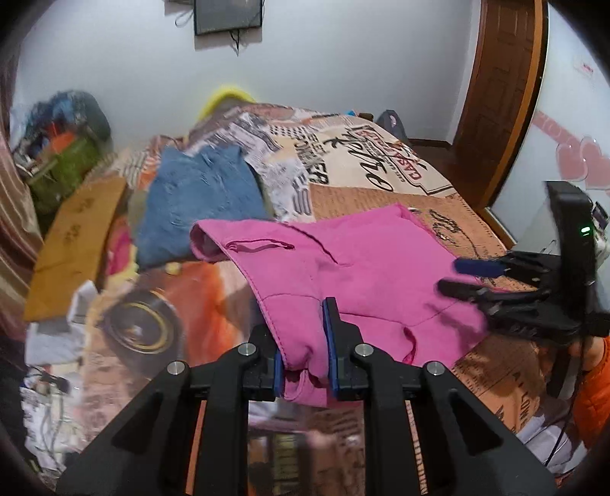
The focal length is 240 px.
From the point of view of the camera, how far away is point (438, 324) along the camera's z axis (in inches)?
7.62

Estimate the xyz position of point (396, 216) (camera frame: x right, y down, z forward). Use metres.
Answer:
(0.128, -0.042, 0.313)

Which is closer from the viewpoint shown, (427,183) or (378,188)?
(378,188)

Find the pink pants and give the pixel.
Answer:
(366, 263)

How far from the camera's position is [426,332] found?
184mm

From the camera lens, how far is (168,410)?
0.049 m

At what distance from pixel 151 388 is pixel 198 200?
351 mm

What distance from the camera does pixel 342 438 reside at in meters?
0.135

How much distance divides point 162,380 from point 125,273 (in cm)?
36.8

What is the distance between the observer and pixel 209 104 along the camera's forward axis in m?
1.212

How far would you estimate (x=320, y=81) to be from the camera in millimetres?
1326

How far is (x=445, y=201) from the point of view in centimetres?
47.8

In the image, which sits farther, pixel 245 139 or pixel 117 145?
pixel 117 145

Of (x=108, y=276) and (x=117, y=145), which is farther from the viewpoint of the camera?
(x=117, y=145)

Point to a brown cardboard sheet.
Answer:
(72,244)

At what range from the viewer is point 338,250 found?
216 mm

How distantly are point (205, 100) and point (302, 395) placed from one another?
1.623m

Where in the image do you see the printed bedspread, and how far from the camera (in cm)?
(381, 164), 49.3 cm

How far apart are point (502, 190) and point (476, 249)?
1154 mm

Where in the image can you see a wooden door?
(499, 95)

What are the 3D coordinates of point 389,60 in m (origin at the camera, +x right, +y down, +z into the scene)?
(0.626, -1.398, 1.268)
